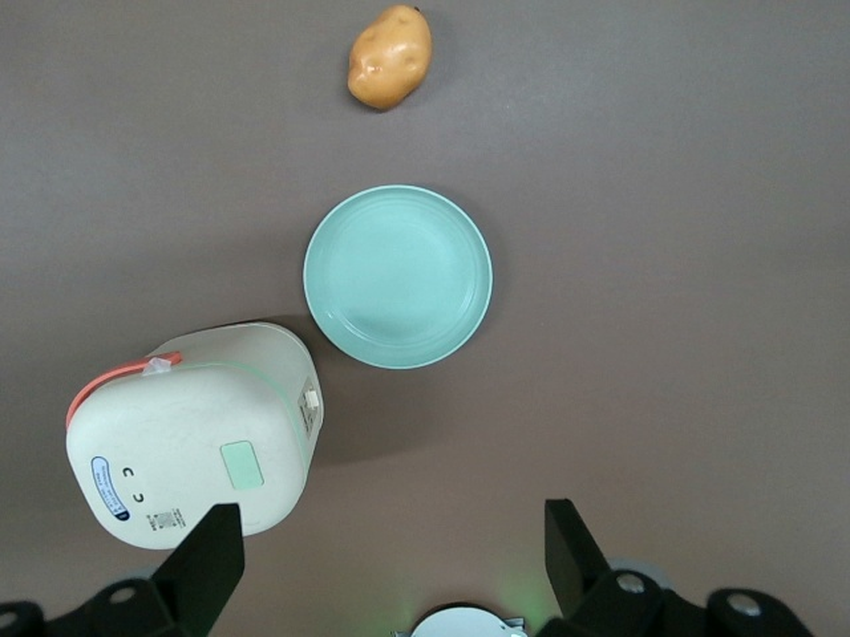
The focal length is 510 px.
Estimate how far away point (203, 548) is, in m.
0.11
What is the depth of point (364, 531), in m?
0.67
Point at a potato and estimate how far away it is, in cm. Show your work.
Location: (391, 53)
Edge pixels: (364, 30), (418, 84)
Size in the image = √((418 - 364)² + (84 - 30)²) = 76 px
True size ≈ 6.6 cm
Distance from the camera = focal length · true size / size in the image = 510 · 6.6 / 76 = 44.3 cm
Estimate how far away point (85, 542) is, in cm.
65.8
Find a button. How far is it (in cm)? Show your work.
Location: (241, 458)
Edge pixels: (227, 471), (257, 461)
Size in the image = √((257 - 227)² + (471 - 461)²) = 32 px
True size ≈ 2.7 cm
Distance from the camera = focal length · true size / size in the image = 510 · 2.7 / 32 = 43.0 cm
